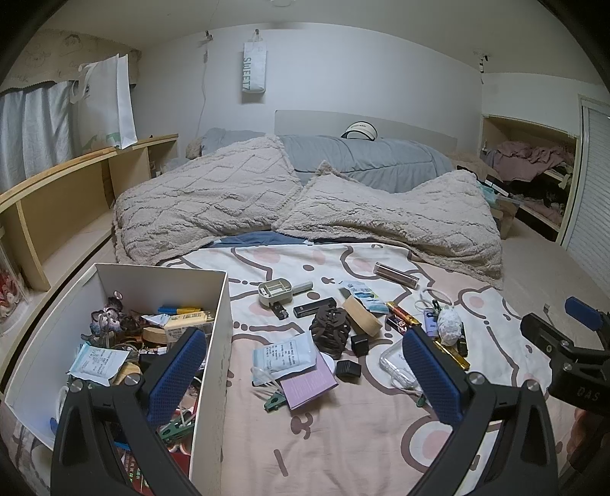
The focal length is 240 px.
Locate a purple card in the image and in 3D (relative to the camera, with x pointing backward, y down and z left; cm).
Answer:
(309, 385), at (-26.1, 15.3, -0.8)

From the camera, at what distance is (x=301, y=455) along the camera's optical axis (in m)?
0.20

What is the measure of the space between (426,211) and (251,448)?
0.70m

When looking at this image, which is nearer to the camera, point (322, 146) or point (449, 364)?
point (449, 364)

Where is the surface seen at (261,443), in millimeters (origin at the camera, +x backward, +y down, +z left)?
(-213, 214, 49)

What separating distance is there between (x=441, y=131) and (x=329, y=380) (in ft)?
5.13

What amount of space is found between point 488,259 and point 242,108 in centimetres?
127.9

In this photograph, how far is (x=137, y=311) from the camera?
34.7cm

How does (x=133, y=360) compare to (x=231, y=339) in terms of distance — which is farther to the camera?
(x=231, y=339)

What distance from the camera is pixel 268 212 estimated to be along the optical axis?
0.72 metres

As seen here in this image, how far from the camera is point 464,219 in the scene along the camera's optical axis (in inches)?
21.49

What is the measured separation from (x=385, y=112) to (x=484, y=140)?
0.82 meters

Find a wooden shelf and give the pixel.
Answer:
(57, 198)

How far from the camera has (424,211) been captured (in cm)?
62.5

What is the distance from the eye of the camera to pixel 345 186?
794 millimetres

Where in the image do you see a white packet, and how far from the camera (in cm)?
[286,353], 31.0 cm

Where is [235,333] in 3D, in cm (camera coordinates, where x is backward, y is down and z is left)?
(-37.2, 12.0, 11.2)

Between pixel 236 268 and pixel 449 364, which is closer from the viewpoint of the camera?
pixel 449 364

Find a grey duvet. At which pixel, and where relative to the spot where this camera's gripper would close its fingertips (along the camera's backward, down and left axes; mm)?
(366, 160), offset (-769, -461, -270)

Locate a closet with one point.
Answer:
(534, 179)

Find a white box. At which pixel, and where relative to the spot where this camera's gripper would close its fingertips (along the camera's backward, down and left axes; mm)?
(214, 343), offset (-96, 52, 94)

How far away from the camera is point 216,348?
235 mm

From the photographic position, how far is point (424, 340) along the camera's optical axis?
91mm
